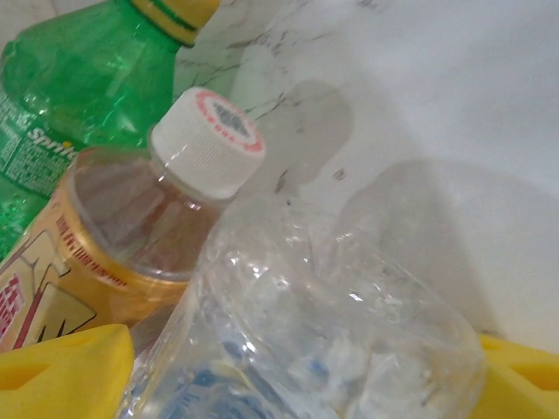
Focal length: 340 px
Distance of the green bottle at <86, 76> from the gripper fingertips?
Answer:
11 cm.
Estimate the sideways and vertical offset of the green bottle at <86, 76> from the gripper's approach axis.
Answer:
Left 7 cm / up 7 cm.
